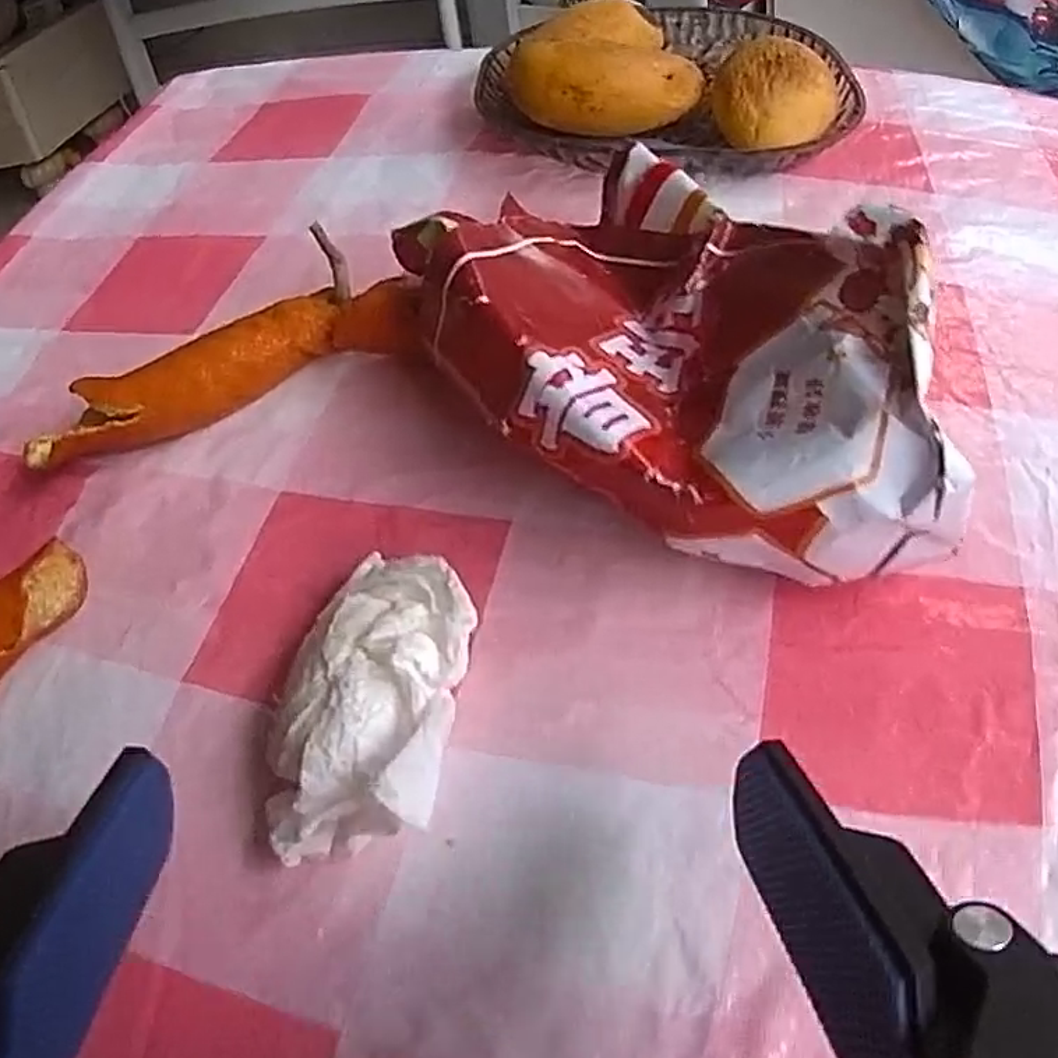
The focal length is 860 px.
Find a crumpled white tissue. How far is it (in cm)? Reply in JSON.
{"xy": [374, 705], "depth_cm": 13.9}
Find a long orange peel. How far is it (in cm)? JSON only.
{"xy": [228, 384], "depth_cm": 20.9}
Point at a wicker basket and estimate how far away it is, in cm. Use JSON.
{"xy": [521, 112], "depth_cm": 28.1}
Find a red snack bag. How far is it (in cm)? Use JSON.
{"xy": [702, 384], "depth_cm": 16.2}
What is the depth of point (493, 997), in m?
0.121
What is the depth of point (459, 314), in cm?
17.9
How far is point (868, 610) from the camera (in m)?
0.154
